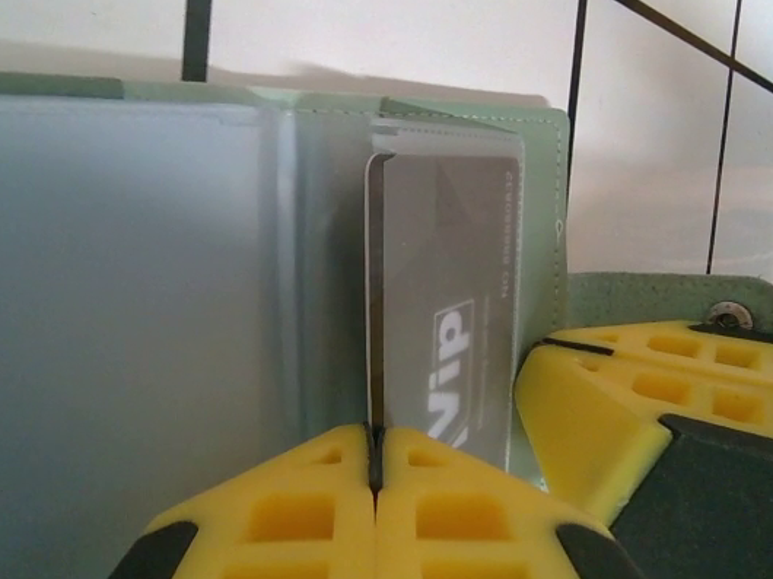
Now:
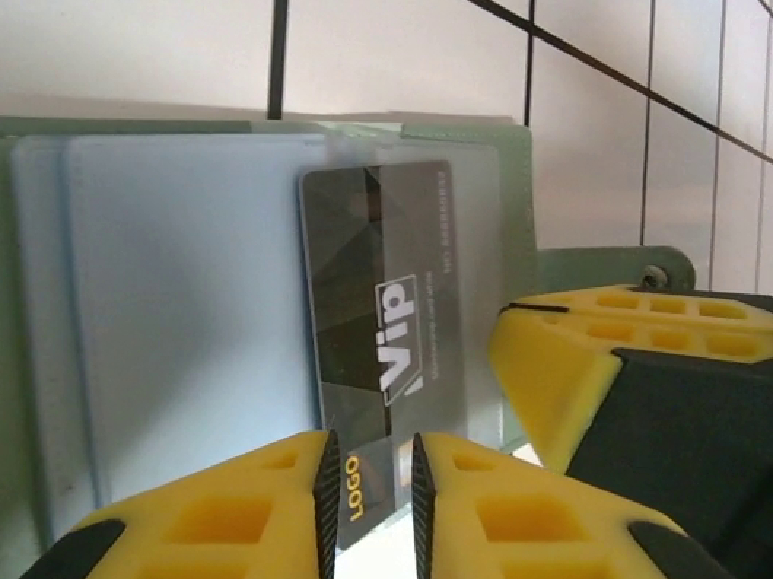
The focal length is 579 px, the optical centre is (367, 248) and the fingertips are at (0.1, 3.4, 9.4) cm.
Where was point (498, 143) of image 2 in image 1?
[523, 132]
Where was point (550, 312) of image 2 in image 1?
[590, 354]
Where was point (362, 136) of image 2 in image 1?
[320, 112]
